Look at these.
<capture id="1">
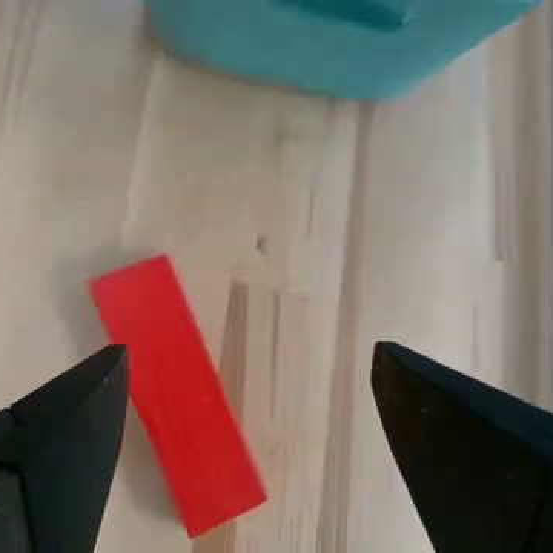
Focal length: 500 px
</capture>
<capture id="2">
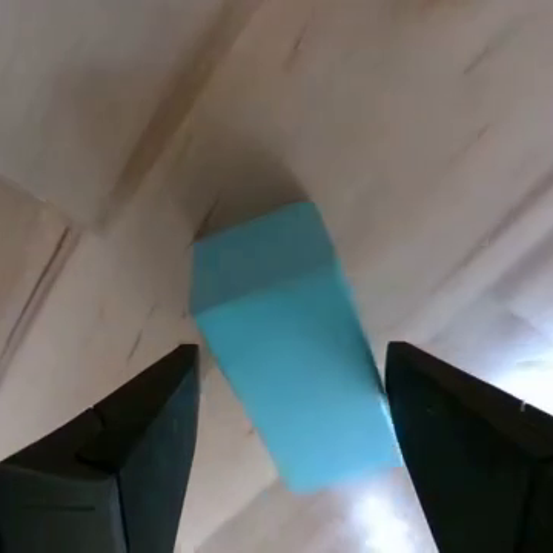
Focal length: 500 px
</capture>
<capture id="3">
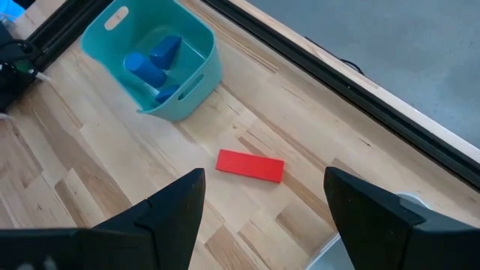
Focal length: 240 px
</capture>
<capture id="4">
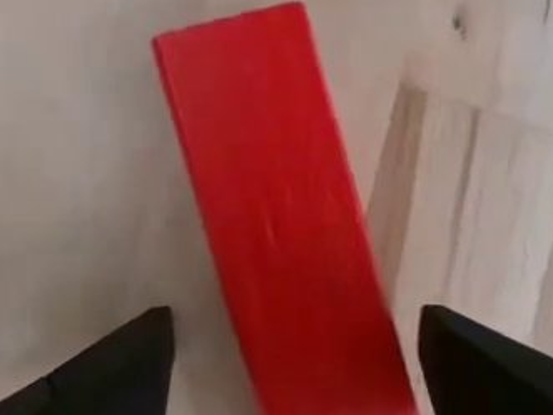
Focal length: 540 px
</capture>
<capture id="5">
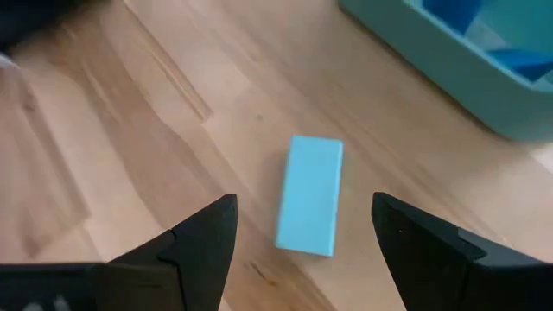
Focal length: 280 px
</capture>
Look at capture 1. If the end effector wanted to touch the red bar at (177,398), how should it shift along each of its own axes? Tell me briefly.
Go 2.1 centimeters to the left, 4.0 centimeters down and 4.6 centimeters forward.

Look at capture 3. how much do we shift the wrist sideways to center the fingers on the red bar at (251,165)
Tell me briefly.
About 0.2 centimeters to the left, I think.

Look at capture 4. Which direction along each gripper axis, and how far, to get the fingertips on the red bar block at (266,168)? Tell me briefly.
0.8 centimeters to the left, 3.2 centimeters up and 0.2 centimeters forward, relative to the hand.

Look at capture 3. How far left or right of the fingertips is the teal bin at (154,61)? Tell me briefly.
Around 16.3 centimeters to the left.

